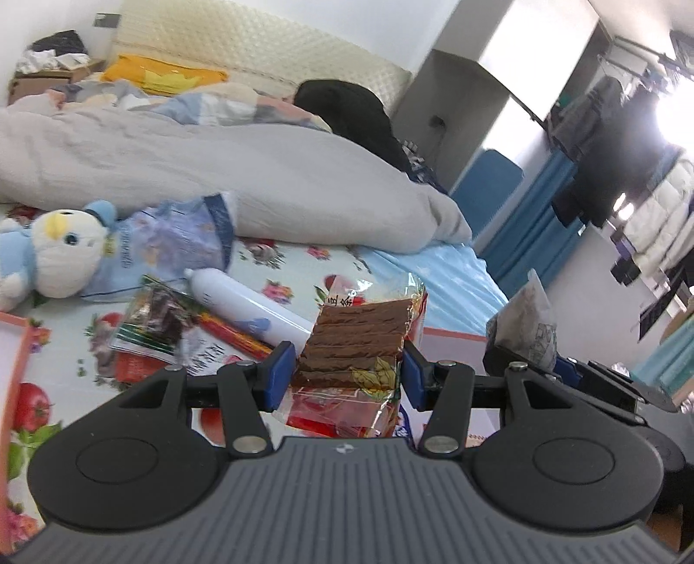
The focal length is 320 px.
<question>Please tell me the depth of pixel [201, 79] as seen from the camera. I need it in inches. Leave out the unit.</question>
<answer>49.9</answer>
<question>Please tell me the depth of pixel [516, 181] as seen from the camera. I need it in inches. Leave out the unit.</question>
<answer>64.3</answer>
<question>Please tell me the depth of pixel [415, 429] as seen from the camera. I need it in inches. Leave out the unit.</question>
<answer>17.4</answer>
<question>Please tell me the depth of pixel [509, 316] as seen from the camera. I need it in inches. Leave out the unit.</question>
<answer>7.3</answer>
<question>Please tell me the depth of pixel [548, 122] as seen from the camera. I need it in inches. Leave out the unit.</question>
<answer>71.2</answer>
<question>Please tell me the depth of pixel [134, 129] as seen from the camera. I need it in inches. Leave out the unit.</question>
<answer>23.7</answer>
